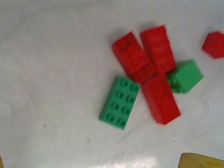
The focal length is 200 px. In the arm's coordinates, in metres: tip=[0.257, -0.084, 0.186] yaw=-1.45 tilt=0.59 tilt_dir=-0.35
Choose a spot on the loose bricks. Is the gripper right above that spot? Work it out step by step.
Loose bricks: at (155, 92)
Where the gripper would land: (51, 124)
Error right in the picture ≈ 0.137 m
Error up in the picture ≈ 0.039 m
Picture right, in the arm's axes = (cos(yaw), sin(yaw)) = (cos(-1.45), sin(-1.45)) = (0.121, -0.993)
Picture up, in the arm's axes = (-sin(yaw), cos(yaw)) = (0.993, 0.121)
Move = error right × picture right + error up × picture up = 0.137 × (0.121, -0.993) + 0.039 × (0.993, 0.121) = (0.055, -0.131) m
Goal = tip + move = (0.257, -0.084) + (0.055, -0.131) = (0.312, -0.215) m
Distance to move = √(0.055² + (-0.131)²) = 0.142 m
Lined up (within 0.02 m)? 0.142 ≥ 0.02, so no
